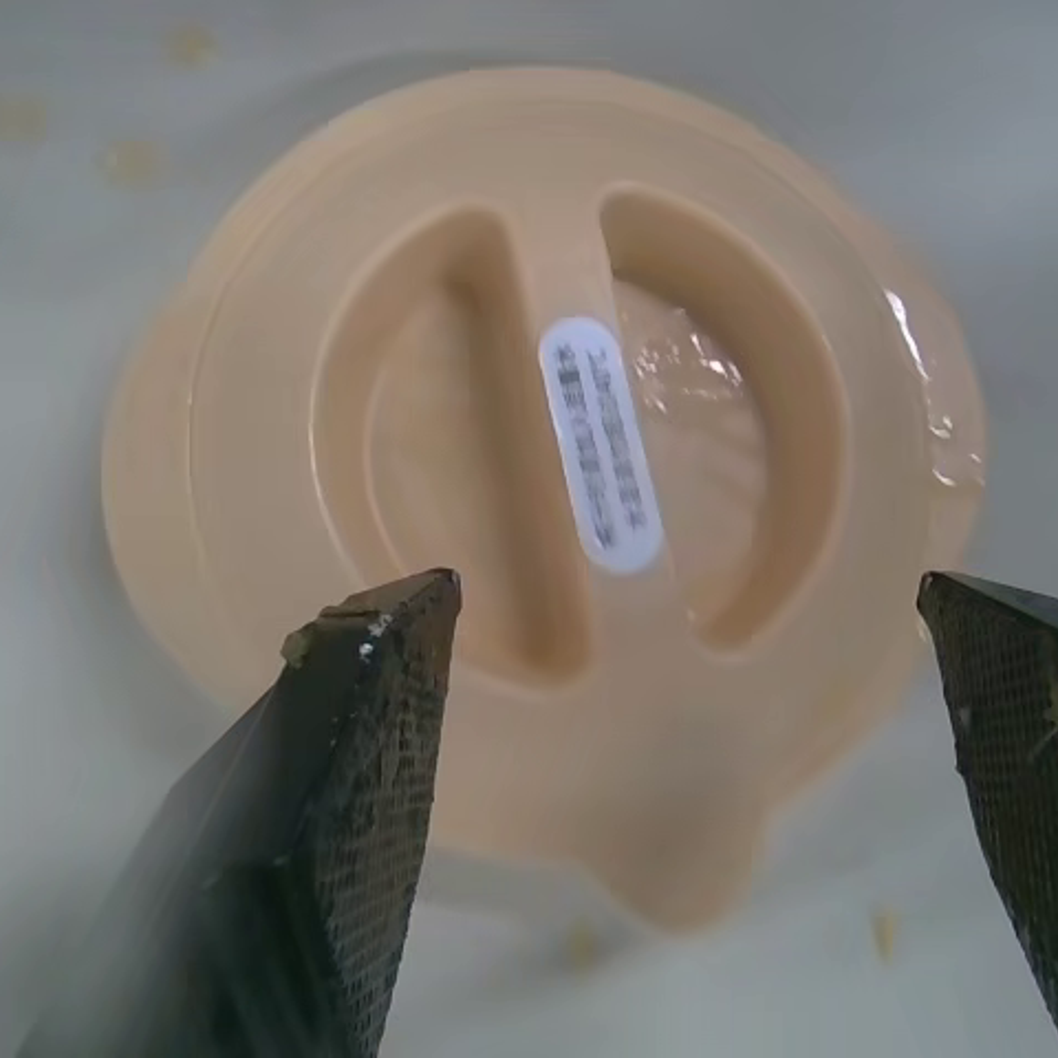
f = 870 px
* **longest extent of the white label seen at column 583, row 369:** 4.0 cm
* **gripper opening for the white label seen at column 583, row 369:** 1.2 cm
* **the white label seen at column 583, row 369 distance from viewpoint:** 13.2 cm
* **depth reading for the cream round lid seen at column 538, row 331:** 13.3 cm
